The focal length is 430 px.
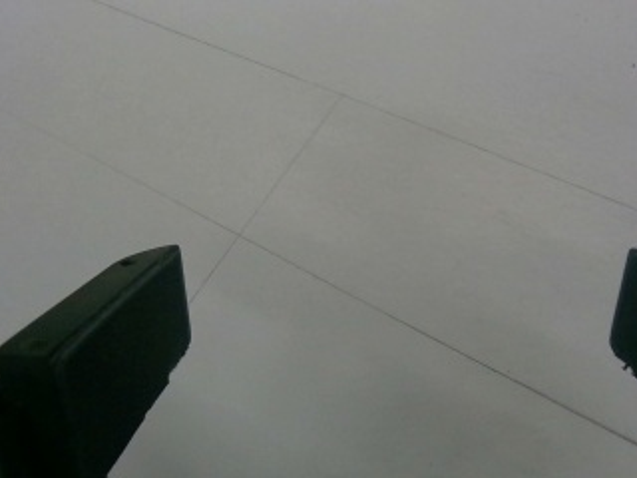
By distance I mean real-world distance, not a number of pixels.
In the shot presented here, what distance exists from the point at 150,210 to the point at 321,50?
127 mm

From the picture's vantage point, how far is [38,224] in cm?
22.2

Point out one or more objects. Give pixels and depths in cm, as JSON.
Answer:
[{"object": "bare tabletop", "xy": [383, 150], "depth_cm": 21.1}]

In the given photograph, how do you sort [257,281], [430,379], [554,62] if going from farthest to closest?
1. [554,62]
2. [257,281]
3. [430,379]

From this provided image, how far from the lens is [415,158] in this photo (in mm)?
206

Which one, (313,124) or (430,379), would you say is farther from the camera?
(313,124)

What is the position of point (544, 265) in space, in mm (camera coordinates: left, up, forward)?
(-95, -11, 174)

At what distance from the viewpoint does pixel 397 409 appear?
161 millimetres

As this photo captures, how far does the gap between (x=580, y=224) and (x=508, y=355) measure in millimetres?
68

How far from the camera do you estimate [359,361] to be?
0.558 feet

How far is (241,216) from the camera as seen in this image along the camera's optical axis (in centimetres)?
20.7

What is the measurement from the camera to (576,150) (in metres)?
0.19

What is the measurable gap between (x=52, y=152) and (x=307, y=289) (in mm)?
161

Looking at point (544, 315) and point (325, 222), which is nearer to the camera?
point (544, 315)

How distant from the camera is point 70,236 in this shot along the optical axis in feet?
0.71

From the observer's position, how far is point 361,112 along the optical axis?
0.22 metres

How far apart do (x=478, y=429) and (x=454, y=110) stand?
0.15 m

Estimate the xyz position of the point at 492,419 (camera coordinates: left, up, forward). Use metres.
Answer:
(-0.064, -0.066, 0.154)
